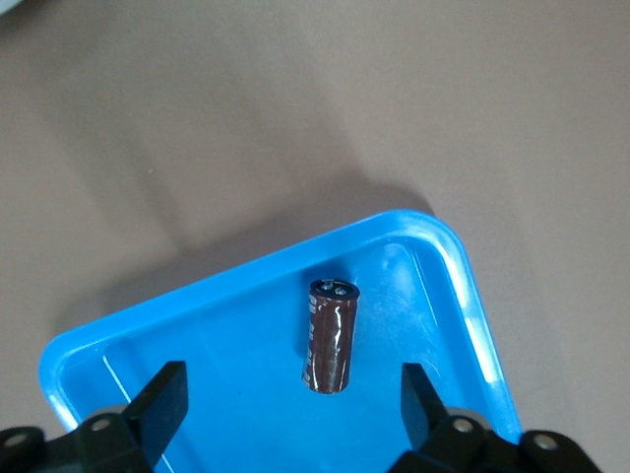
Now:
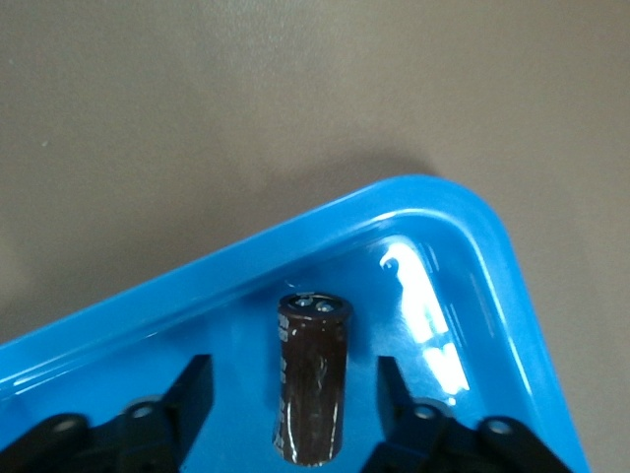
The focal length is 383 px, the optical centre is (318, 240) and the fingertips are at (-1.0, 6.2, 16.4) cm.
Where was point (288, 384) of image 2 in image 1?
[314, 341]
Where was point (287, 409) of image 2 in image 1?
[313, 357]
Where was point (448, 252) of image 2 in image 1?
[426, 257]
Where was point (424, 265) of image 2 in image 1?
[411, 263]
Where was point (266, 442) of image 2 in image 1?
[297, 377]
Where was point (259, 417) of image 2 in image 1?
[292, 360]
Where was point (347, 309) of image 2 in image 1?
[356, 293]
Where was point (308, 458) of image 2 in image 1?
[325, 389]
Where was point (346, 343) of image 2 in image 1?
[355, 315]
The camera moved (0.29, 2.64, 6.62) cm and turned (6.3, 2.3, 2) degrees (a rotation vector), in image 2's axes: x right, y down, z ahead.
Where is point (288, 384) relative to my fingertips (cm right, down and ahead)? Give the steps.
Match in image 1: (314, 341)
Lens distortion: small, but the parallax is too slight for a reliable depth
Depth ~ 14.3 cm
Right of the camera = (x - centre x) * depth / focal length = (288 - 318) * 14.3 / 383 = -1.1 cm
Down from the camera = (y - centre y) * depth / focal length = (384 - 240) * 14.3 / 383 = 5.4 cm
From the fingertips = (right, down, depth) - fingertips = (-1.1, 5.4, 14.3) - (-1.0, 6.2, 16.4) = (-0.1, -0.8, -2.1) cm
Between the fingers? yes
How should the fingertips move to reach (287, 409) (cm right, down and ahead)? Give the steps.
Match in image 1: (313, 357)
Lens distortion: small
Corrected for the turn = (313, 357) rotated by (-6.3, -2.3, -2) degrees = (302, 405)
Parallax in x = 302 - 287 = 15 px
Pixels from centre = 302 - 318 = -16 px
Depth = (focal length * move right - pixels from centre * move ahead) / parallax = (383 * 0.29 - (-16) * 6.62) / 15 = (111.07 - (-105.92)) / 15 = 216.99 / 15 = 14.5 cm
Right of the camera = (x - centre x) * depth / focal length = (287 - 318) * 14.5 / 383 = -1.2 cm
Down from the camera = (y - centre y) * depth / focal length = (409 - 240) * 14.5 / 383 = 6.4 cm
From the fingertips = (right, down, depth) - fingertips = (-1.2, 6.4, 14.5) - (-1.0, 6.2, 16.4) = (-0.2, 0.2, -1.9) cm
Between the fingers? yes
